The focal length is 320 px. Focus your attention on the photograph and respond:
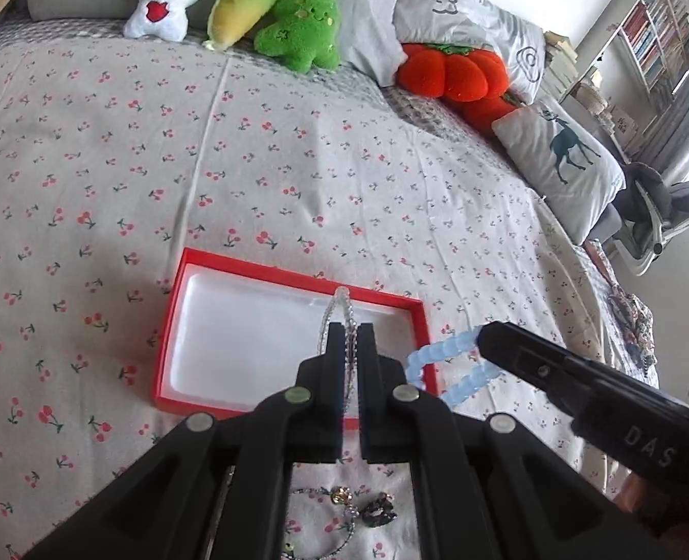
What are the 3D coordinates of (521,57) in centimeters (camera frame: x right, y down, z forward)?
(61.1, -74.9, 75.1)

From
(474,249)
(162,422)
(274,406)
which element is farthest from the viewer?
(474,249)

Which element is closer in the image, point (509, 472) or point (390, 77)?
point (509, 472)

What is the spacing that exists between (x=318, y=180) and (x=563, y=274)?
1.539 ft

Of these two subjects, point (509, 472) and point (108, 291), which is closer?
point (509, 472)

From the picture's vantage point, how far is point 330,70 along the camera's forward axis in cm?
53.6

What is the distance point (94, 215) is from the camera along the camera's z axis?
0.19 meters

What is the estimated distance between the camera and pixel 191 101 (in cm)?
27.1

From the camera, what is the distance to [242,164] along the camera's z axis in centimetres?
29.0

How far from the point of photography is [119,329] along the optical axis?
0.17 metres

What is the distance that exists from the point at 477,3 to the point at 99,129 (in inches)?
40.76

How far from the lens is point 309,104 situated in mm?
344

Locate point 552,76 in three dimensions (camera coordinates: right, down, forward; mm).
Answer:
(811, -767, 825)

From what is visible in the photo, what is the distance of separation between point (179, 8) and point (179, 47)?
0.420 feet

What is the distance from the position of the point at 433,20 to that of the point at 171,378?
0.93m

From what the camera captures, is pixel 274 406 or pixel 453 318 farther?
pixel 453 318

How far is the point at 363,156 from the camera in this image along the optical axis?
370 mm

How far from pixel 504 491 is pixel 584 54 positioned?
1.80m

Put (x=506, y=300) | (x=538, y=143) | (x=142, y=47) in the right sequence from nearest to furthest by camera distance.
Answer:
(x=142, y=47) → (x=506, y=300) → (x=538, y=143)

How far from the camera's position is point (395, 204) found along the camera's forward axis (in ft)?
1.26

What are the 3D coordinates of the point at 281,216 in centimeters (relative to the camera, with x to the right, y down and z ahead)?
(-5.7, -5.7, 27.7)

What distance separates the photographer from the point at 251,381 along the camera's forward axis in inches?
6.73

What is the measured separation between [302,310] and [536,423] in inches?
12.31
